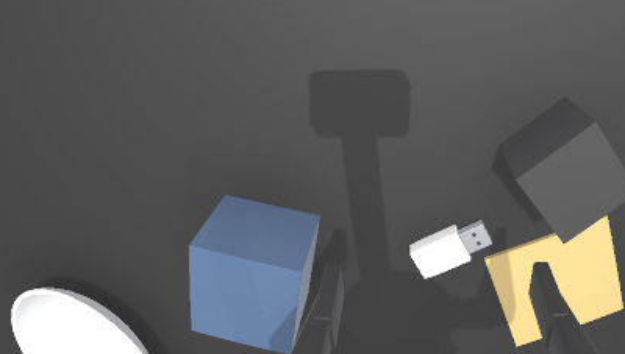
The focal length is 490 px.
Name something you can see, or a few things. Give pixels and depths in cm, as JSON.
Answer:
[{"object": "cube", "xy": [252, 273], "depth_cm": 18.8}, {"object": "USB stick", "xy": [449, 248], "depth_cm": 21.0}, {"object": "block", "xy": [567, 169], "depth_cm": 15.8}, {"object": "tile", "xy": [574, 272], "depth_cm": 21.2}]

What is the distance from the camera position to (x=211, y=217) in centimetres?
21.0

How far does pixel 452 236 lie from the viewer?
20.8cm

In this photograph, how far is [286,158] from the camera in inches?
8.54

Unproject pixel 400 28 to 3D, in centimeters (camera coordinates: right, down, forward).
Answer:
(3.4, -5.9, 18.5)

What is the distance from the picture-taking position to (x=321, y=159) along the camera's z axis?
214 millimetres

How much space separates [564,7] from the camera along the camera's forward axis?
168mm

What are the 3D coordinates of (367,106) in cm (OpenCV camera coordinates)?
(2.3, -2.9, 20.1)

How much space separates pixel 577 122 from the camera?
0.521 ft

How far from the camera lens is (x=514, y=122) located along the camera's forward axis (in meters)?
0.191

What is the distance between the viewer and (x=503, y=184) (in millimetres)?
203
